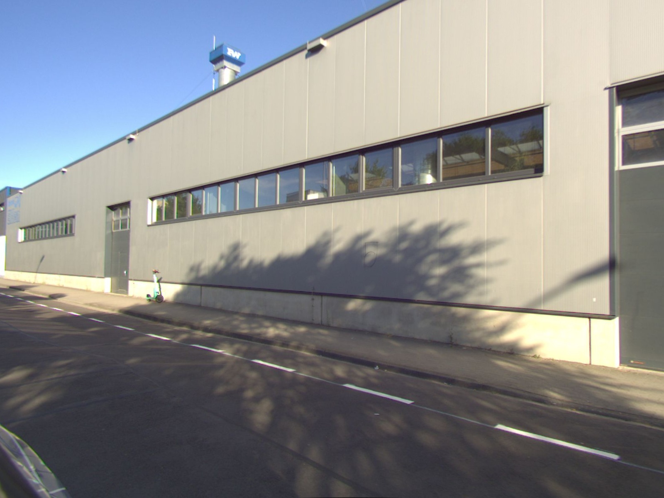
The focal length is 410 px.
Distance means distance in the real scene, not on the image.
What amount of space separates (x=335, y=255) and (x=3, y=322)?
7375 mm

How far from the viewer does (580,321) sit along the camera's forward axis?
6.42m

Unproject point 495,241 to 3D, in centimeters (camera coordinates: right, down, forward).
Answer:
(298, -14, 740)

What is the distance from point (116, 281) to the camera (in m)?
20.7

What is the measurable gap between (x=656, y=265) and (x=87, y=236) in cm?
2520

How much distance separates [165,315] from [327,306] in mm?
5032

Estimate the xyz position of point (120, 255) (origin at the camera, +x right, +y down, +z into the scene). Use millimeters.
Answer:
(-10197, 326, 20600)

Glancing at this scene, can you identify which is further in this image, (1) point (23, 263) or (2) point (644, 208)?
(1) point (23, 263)

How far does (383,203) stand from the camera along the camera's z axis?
9.22 m

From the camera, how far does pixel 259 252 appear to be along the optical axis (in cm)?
1235

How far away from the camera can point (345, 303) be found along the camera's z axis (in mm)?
9919

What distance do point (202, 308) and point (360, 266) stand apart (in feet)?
20.1

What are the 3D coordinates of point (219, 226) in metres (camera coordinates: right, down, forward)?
(-3.73, -0.73, 13.96)

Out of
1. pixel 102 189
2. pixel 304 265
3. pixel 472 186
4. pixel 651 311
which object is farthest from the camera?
pixel 102 189

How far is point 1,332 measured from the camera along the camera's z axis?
8.14 meters

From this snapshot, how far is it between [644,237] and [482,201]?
8.46 feet

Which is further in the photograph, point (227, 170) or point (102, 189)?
point (102, 189)

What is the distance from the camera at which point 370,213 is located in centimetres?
948

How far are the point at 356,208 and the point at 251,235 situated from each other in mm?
4189

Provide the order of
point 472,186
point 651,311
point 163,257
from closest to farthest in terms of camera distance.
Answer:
point 651,311, point 472,186, point 163,257

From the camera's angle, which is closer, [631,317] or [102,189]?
[631,317]

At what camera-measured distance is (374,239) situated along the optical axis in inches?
368

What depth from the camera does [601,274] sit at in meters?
6.24
